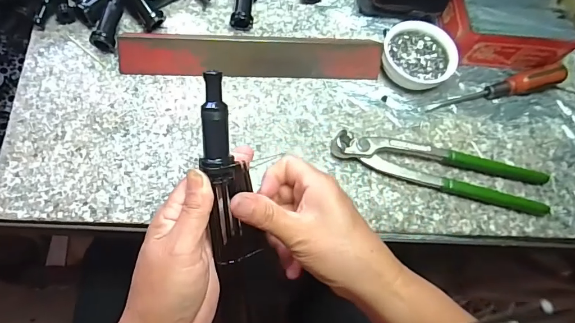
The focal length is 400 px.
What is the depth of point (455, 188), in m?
0.360
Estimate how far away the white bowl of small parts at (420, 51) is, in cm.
40.5
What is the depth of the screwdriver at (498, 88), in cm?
39.9
